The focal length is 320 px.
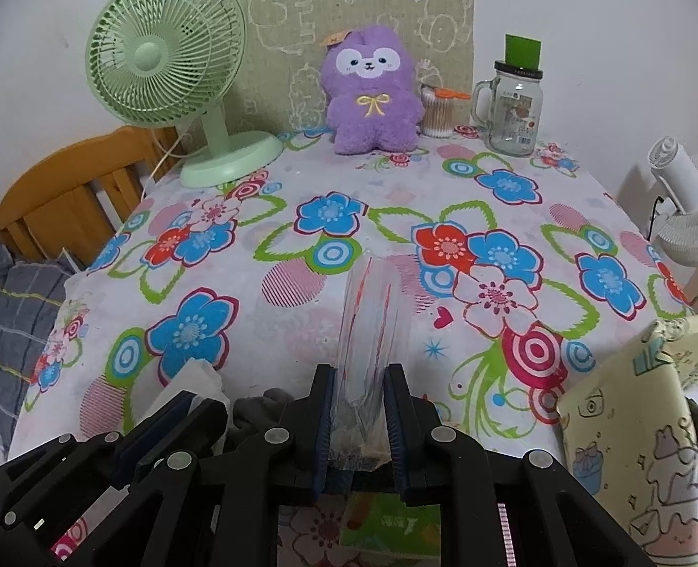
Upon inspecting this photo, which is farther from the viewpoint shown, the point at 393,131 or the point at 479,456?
the point at 393,131

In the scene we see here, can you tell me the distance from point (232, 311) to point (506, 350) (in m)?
0.205

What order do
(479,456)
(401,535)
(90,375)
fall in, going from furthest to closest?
(90,375) → (401,535) → (479,456)

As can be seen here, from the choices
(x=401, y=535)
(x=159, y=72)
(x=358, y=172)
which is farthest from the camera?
(x=358, y=172)

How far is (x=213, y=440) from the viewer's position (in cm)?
11.3

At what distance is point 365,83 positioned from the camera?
366 mm

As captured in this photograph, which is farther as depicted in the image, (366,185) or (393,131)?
(393,131)

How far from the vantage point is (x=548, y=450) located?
0.140 metres

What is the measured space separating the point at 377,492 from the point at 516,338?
0.140 meters

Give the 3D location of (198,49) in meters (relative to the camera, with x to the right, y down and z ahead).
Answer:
(-0.163, -0.253, 0.244)

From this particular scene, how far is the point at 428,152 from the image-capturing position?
0.410m

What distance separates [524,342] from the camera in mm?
193

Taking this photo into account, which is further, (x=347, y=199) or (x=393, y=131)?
(x=393, y=131)

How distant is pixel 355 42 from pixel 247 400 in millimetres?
479

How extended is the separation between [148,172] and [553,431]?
77.4 cm

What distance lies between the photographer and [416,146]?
0.418 metres

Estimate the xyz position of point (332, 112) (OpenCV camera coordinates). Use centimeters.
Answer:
(-2.4, -23.9, 39.8)

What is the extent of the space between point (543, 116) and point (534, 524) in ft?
2.146

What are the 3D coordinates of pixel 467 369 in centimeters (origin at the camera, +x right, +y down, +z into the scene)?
(7.5, 5.4, 18.6)

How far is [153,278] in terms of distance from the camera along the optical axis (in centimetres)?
28.0

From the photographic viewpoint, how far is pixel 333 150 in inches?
17.26

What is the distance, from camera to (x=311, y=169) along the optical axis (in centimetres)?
39.7

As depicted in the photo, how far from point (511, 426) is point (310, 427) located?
13.7 cm
